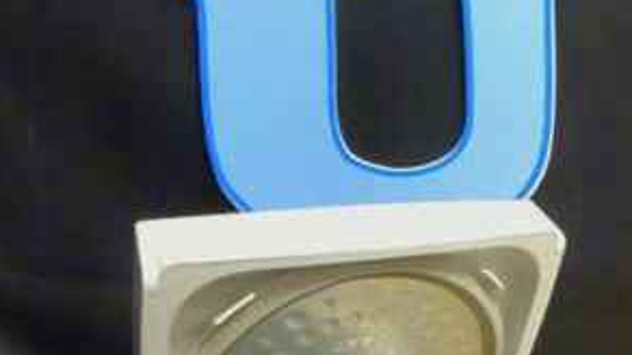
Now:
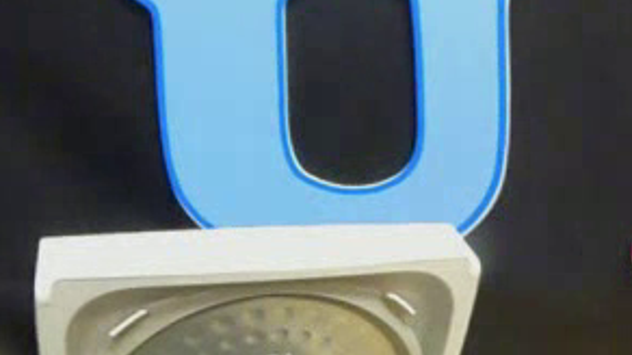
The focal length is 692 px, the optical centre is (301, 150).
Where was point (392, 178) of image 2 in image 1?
[441, 159]
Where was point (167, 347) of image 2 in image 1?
[269, 332]
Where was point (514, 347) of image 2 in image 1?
[567, 325]
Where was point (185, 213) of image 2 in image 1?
[229, 199]
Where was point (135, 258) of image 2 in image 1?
[241, 240]
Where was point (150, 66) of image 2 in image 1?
[194, 49]
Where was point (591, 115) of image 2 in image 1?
out of view
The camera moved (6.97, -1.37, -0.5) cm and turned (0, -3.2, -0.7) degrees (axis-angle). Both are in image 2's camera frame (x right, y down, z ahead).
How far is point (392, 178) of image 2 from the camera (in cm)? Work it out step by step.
Same point in image 1: (441, 159)
Lens distortion: small
Corrected for the turn = (441, 159) rotated by (0, 3.2, 0.7) degrees = (482, 161)
Disparity in x = 482 - 392 = 90 px
Pixels from centre = 482 - 301 = 181 px
Depth = (focal length * move right - pixels from centre * move ahead) / disparity = (692 * 6.97 - 181 * (-0.5)) / 90 = (4823.24 - (-90.5)) / 90 = 4913.74 / 90 = 54.6 cm
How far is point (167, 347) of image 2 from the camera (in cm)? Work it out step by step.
Same point in image 1: (269, 332)
Lens distortion: too large to triangulate
Depth by eye ≈ 33.7 cm
